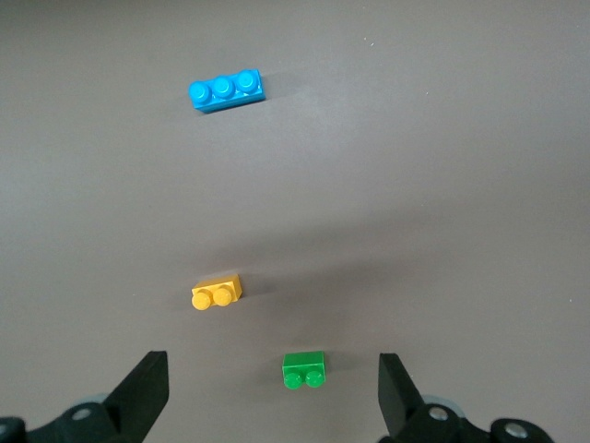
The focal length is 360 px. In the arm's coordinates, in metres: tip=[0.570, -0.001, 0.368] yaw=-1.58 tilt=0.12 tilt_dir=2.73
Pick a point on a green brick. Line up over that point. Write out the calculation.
Green brick: at (301, 366)
Where the gripper would land: (302, 218)
Gap right in the image: about -0.003 m
Gap up in the image: about -0.218 m
Image right, in the arm's axes = (cos(yaw), sin(yaw)) = (cos(-1.58), sin(-1.58)) = (-0.009, -1.000)
Image up, in the arm's axes = (-sin(yaw), cos(yaw)) = (1.000, -0.009)
Move = gap right * image right + gap up * image up = -0.003 * (-0.009, -1.000) + (-0.218) * (1.000, -0.009) = (-0.218, 0.005) m
Goal = tip + move = (0.570, -0.001) + (-0.218, 0.005) = (0.352, 0.004) m
Distance to move = sqrt((-0.218)^2 + 0.005^2) = 0.218 m
Lined up already (within 0.02 m)? 0.218 >= 0.02, so no
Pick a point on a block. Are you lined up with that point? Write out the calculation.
Block: at (234, 89)
Where the gripper would land: (302, 218)
Gap right in the image: about -0.084 m
Gap up in the image: about 0.178 m
Image right, in the arm's axes = (cos(yaw), sin(yaw)) = (cos(-1.58), sin(-1.58)) = (-0.009, -1.000)
Image up, in the arm's axes = (-sin(yaw), cos(yaw)) = (1.000, -0.009)
Move = gap right * image right + gap up * image up = -0.084 * (-0.009, -1.000) + 0.178 * (1.000, -0.009) = (0.179, 0.082) m
Goal = tip + move = (0.570, -0.001) + (0.179, 0.082) = (0.749, 0.081) m
Distance to move = sqrt(0.179^2 + 0.082^2) = 0.197 m
Lined up (within 0.02 m)? 0.197 >= 0.02, so no
